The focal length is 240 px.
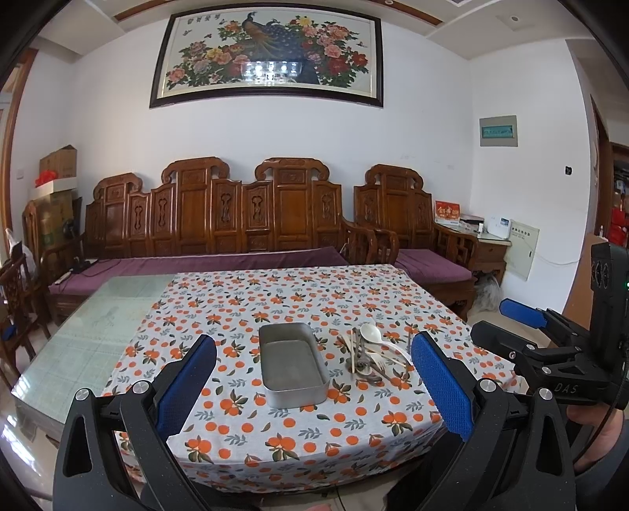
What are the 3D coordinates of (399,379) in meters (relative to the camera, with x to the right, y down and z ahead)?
(0.185, 0.244, 0.464)

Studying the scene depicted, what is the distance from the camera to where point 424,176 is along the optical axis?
1840 millimetres

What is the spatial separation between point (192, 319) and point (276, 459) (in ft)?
1.60

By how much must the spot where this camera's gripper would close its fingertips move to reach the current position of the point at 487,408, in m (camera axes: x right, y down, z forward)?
(0.059, 0.013, -0.075)

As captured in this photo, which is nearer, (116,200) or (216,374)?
(216,374)

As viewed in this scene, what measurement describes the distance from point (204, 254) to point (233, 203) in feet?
1.33

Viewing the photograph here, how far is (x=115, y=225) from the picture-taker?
55.00 inches

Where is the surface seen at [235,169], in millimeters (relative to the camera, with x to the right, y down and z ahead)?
(-566, -701, 1568)

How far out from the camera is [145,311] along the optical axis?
64.7cm

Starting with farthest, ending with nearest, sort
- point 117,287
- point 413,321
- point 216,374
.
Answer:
point 117,287 → point 413,321 → point 216,374

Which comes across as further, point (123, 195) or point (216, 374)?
point (123, 195)

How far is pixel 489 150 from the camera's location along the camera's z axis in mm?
1618

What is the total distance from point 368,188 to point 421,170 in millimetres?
566

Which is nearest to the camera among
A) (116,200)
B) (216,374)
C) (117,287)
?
(216,374)

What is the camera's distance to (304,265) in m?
1.43

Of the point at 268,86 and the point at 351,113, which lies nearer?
the point at 268,86

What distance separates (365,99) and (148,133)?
1704mm

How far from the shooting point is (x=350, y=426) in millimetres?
357

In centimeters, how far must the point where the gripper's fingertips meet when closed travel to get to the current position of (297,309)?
61.5

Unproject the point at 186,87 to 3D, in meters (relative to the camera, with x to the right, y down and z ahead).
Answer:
(-0.951, -1.337, 1.237)

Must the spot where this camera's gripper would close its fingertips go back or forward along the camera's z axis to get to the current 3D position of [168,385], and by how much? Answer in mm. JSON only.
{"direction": "back", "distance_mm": 57}

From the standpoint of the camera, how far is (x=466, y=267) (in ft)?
4.84

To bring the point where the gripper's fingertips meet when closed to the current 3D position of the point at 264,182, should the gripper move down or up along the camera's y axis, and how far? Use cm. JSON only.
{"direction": "up", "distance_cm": 63.2}

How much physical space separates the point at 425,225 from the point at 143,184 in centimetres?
228.6

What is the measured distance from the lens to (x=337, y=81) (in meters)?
1.44

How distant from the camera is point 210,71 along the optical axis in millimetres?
1230

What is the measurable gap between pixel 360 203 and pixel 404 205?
14.98 inches
